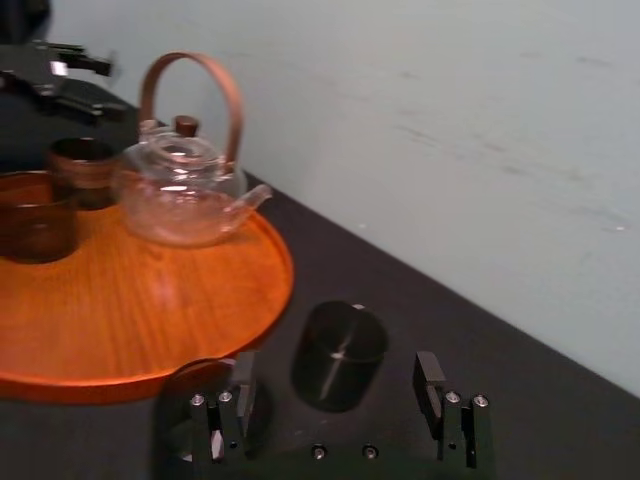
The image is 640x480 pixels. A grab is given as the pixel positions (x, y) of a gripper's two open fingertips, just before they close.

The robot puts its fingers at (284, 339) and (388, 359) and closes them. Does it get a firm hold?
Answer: Yes

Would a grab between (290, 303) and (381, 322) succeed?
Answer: No

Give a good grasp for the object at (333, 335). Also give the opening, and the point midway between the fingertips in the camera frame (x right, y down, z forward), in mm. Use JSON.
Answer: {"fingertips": [[289, 331], [388, 378]], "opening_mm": 86, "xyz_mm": [13, 86, 312]}

